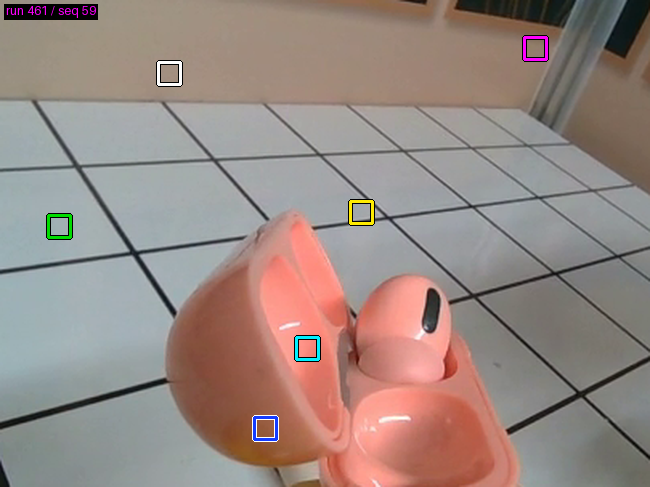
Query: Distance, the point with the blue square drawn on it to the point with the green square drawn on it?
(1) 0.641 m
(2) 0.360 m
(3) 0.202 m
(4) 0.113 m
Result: (2) 0.360 m
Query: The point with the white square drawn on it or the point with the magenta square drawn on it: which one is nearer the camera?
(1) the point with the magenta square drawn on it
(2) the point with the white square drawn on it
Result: (2) the point with the white square drawn on it
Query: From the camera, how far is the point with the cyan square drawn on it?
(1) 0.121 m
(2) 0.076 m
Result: (2) 0.076 m
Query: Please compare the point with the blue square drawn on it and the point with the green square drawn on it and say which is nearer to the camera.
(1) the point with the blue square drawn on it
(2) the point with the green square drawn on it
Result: (1) the point with the blue square drawn on it
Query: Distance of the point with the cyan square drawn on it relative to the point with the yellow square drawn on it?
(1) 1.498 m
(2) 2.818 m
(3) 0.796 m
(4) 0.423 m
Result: (4) 0.423 m
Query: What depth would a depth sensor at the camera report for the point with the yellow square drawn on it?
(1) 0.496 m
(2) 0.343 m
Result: (1) 0.496 m
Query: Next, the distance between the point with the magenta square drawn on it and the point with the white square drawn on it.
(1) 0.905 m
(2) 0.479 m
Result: (2) 0.479 m
